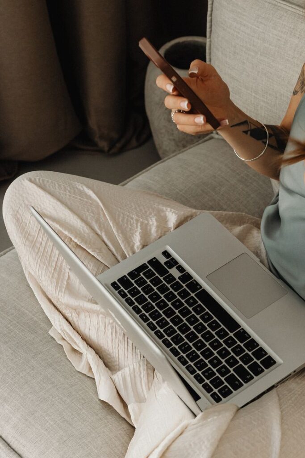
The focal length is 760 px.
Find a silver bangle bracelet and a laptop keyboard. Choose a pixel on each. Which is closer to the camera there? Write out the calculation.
Silver bangle bracelet: at (259, 154), depth ≈ 116.5 cm
Laptop keyboard: at (193, 327), depth ≈ 103.7 cm
Depths: 103.7 < 116.5
Closer to the camera: laptop keyboard
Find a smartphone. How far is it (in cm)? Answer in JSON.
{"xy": [177, 82], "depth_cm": 97.6}
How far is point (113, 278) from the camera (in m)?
1.07
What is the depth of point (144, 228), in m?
1.13
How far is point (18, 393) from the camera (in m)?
1.06
